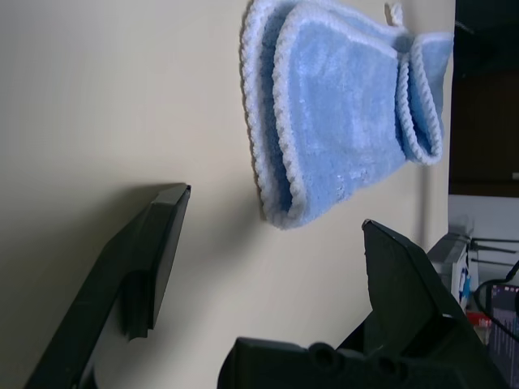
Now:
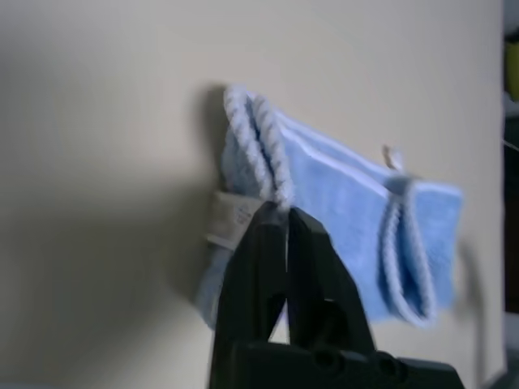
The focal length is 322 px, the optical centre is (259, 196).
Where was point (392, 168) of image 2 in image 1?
[395, 25]
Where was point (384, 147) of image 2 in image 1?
[386, 5]
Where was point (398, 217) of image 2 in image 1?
[408, 75]
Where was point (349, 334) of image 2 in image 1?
on the gripper
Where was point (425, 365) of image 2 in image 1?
on the gripper
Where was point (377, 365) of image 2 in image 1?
on the gripper
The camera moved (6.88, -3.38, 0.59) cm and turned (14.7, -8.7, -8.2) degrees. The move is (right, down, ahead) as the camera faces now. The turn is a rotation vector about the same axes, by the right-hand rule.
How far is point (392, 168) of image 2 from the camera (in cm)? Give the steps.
In image 1: (395, 25)
Lens distortion: small
With the camera's turn undone = (395, 25) rotated by (-14.7, 8.7, 8.2) degrees = (459, 134)
Parallax in x = 459 - 392 = 67 px
Pixels from centre = 459 - 259 = 200 px
Depth = (focal length * move right - pixels from centre * move ahead) / parallax = (322 * 6.88 - 200 * 0.59) / 67 = (2215.36 - 118) / 67 = 2097.36 / 67 = 31.3 cm
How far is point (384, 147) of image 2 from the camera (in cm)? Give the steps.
In image 1: (386, 5)
Lens distortion: small
With the camera's turn undone = (386, 5) rotated by (-14.7, 8.7, 8.2) degrees = (450, 116)
Parallax in x = 450 - 384 = 66 px
Pixels from centre = 450 - 259 = 191 px
Depth = (focal length * move right - pixels from centre * move ahead) / parallax = (322 * 6.88 - 191 * 0.59) / 66 = (2215.36 - 112.69) / 66 = 2102.67 / 66 = 31.9 cm
